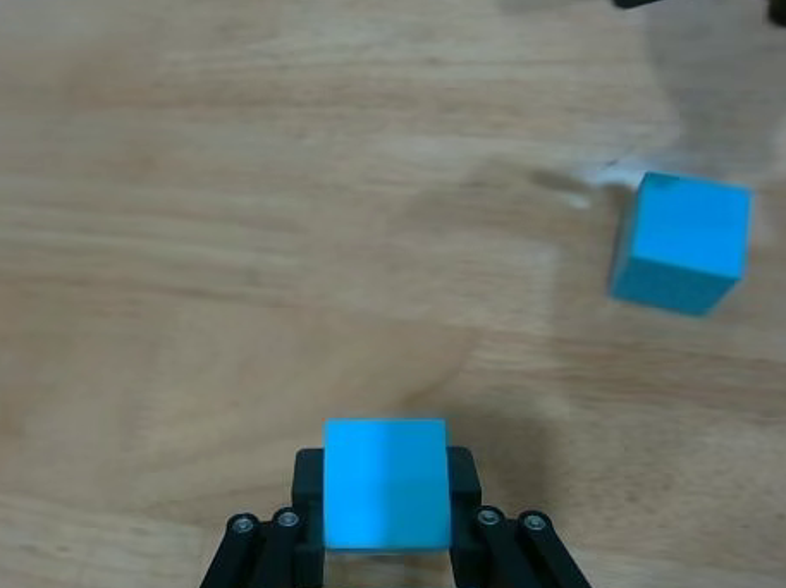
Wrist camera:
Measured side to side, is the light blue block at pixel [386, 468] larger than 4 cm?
No

